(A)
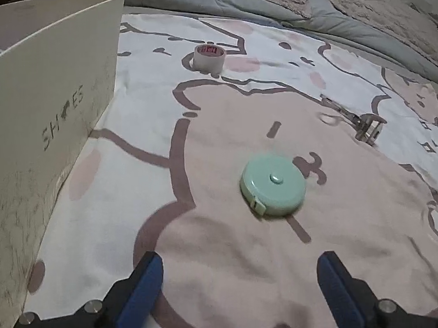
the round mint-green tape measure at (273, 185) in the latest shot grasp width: 5 cm.
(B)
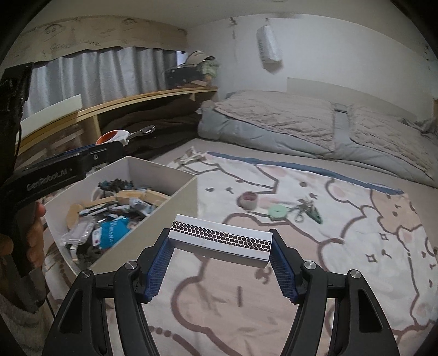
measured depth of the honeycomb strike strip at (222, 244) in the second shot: 10 cm.
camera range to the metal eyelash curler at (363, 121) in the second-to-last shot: 28 cm.
